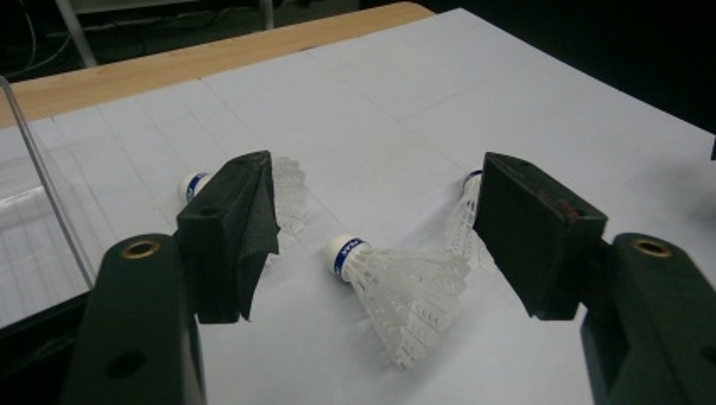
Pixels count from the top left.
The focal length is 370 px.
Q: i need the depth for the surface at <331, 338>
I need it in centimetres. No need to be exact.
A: Approx. 20 centimetres
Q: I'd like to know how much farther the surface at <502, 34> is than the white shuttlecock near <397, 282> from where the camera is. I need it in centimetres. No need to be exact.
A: Approx. 35 centimetres
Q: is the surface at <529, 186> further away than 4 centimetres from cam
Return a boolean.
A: True
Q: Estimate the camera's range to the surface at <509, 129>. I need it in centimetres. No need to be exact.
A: Approx. 36 centimetres
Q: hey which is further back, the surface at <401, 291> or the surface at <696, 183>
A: The surface at <696, 183>
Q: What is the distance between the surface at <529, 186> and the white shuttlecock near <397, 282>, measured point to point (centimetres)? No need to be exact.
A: Approx. 9 centimetres
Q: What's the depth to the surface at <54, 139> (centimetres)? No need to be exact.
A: Approx. 27 centimetres
